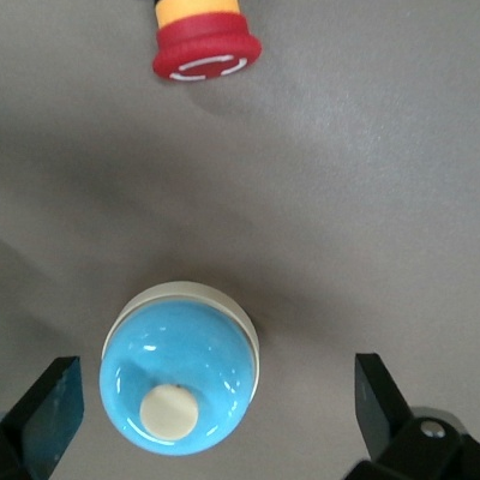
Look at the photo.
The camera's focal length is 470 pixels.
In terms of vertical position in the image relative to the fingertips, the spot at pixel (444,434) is further down.
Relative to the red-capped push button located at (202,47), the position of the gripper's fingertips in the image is lower.
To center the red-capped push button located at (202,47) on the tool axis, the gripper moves 4 millimetres left and 107 millimetres up.
